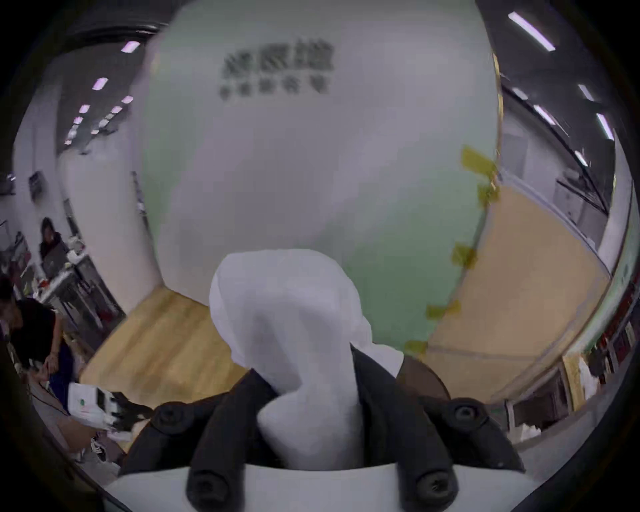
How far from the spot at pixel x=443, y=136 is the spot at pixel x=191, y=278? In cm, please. 95.5 cm
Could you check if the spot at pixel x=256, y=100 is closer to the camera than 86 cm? yes
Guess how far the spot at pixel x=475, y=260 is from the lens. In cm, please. 39.8 cm
